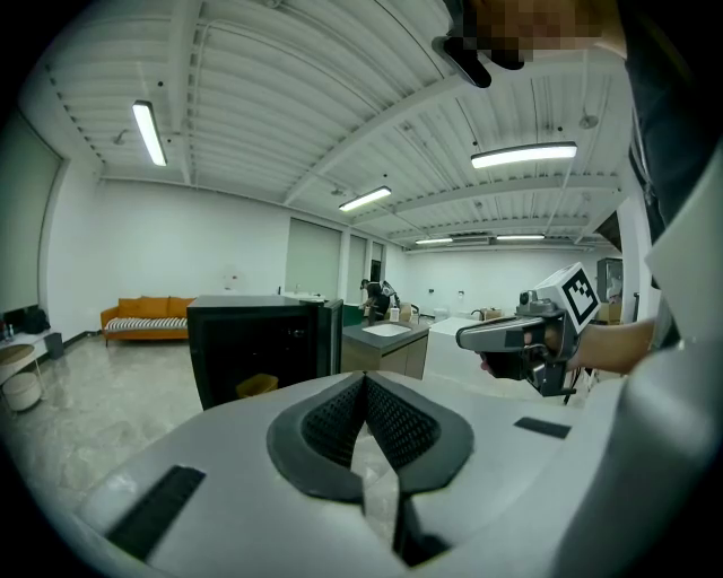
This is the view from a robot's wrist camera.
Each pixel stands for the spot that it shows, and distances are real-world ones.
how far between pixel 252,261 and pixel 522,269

About 675cm.

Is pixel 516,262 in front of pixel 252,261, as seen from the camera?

No.

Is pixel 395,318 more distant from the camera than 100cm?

Yes.

